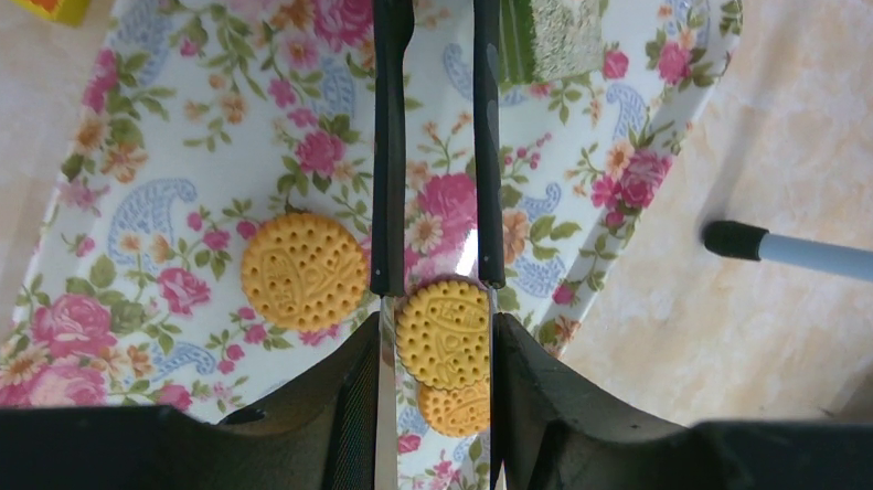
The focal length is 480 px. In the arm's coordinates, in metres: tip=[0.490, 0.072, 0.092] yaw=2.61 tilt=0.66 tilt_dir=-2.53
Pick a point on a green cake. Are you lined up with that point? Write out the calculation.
Green cake: at (546, 38)
Where the gripper would land, going straight down: (397, 270)
Offset right in the image ≈ 0.047 m
Offset up in the image ≈ 0.089 m
Image right, in the arm's axes = (cos(yaw), sin(yaw)) = (cos(2.61), sin(2.61)) = (-0.862, 0.507)
Image up, in the arm's axes = (-sin(yaw), cos(yaw)) = (-0.507, -0.862)
Move = offset right × image right + offset up × image up = 0.047 × (-0.862, 0.507) + 0.089 × (-0.507, -0.862) = (-0.086, -0.053) m
Target = tip + move = (0.490, 0.072) + (-0.086, -0.053) = (0.404, 0.019) m
Length of the move = √((-0.086)² + (-0.053)²) = 0.101 m
Lined up (within 0.02 m)? 0.101 ≥ 0.02, so no
